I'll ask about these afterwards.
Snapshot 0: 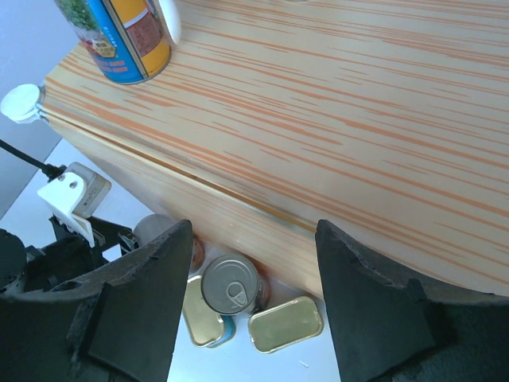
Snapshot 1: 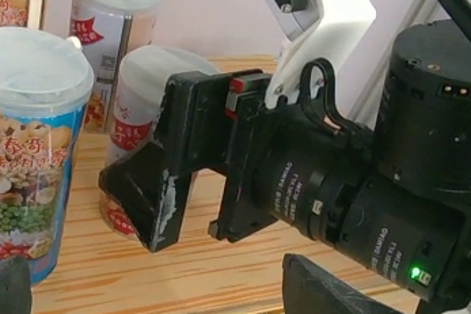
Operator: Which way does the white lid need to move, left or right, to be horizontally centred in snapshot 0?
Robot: right
